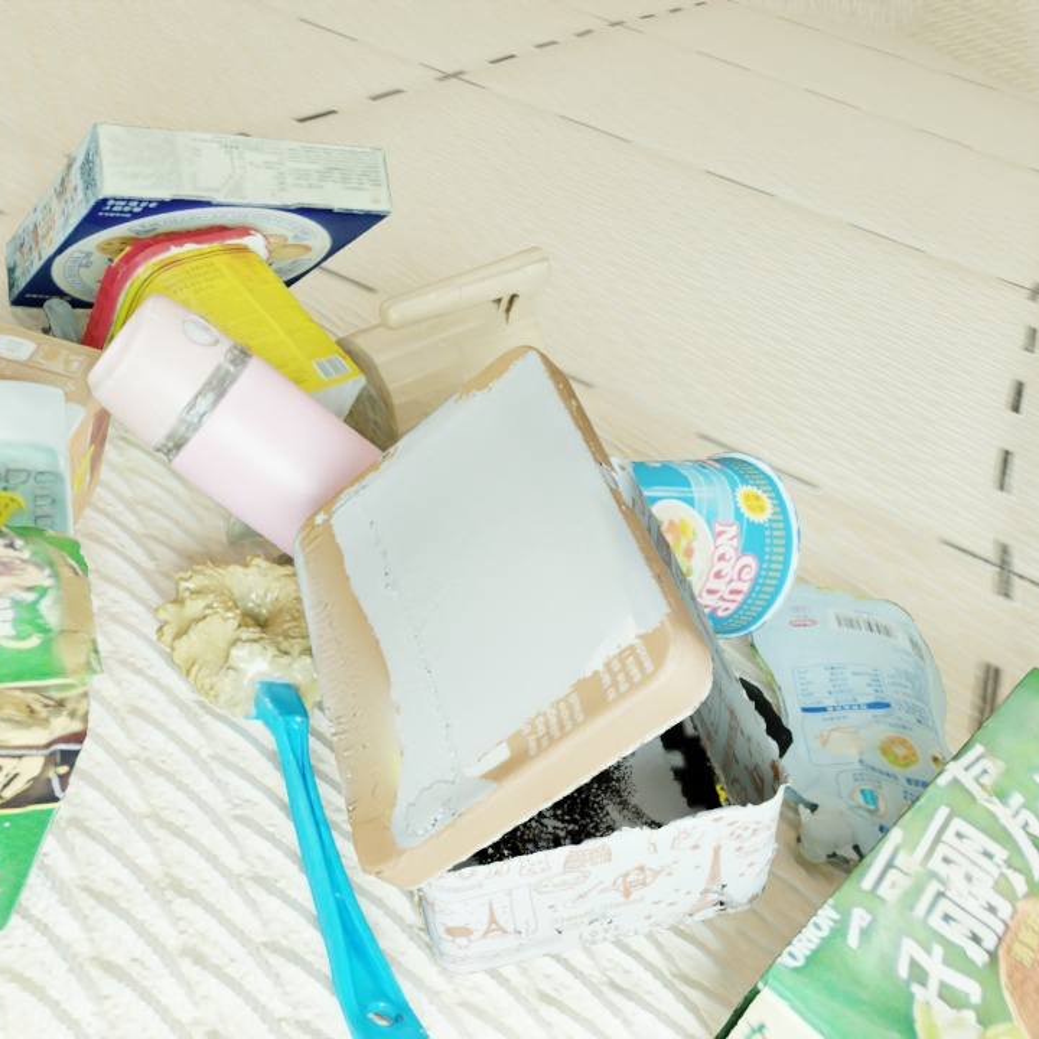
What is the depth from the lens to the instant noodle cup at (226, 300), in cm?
72.1
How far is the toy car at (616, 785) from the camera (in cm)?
57.0
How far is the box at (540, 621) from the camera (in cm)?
48.2
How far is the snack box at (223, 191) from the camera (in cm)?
80.1
